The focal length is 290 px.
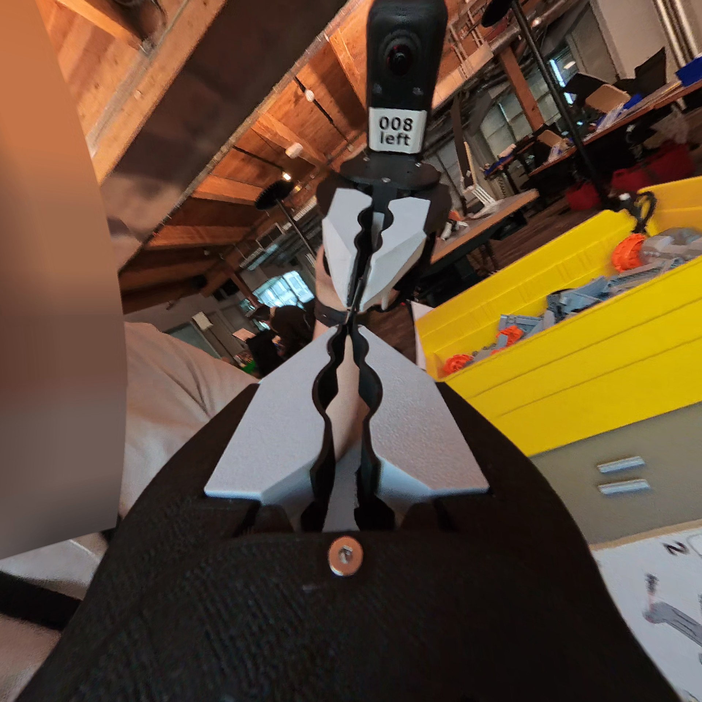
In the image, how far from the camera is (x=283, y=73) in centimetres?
215.2

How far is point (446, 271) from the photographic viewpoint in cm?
169.4

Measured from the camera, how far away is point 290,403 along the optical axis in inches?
3.44

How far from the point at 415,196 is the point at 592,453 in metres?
0.222

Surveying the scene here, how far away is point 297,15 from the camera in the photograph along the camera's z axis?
199.8cm

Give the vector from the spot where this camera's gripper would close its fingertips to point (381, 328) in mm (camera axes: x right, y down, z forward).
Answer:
(481, -330, 4415)

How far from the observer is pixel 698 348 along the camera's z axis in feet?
0.600

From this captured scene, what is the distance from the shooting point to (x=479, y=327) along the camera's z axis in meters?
0.396

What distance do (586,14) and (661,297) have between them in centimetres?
824.0

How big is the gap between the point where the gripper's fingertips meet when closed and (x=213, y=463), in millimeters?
97

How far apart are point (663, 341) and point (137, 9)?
12.041ft

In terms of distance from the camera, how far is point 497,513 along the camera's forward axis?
0.197 feet

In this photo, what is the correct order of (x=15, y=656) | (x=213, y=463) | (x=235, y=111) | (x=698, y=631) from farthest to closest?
1. (x=235, y=111)
2. (x=15, y=656)
3. (x=698, y=631)
4. (x=213, y=463)

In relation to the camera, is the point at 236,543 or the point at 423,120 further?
the point at 423,120

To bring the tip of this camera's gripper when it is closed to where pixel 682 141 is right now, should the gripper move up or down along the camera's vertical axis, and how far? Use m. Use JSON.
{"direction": "up", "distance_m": 1.908}

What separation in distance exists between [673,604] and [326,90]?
5.961m

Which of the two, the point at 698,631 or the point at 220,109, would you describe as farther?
the point at 220,109

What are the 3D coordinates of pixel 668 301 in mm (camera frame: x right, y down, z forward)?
(187, -29, 173)

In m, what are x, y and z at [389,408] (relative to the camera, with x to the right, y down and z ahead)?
(0.011, 0.017, 0.086)

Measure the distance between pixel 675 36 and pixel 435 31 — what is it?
792.5 cm

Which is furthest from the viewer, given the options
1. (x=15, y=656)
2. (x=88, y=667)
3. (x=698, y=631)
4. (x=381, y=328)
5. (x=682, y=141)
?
(x=381, y=328)

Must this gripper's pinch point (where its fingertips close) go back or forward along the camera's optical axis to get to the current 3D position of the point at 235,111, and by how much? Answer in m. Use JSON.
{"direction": "forward", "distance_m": 2.186}

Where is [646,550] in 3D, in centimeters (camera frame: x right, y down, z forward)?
(15.3, 10.3, 15.2)

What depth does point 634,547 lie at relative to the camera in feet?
0.513

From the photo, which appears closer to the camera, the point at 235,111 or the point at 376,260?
the point at 376,260

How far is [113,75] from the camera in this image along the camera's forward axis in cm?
238.6

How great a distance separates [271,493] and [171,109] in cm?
343.9
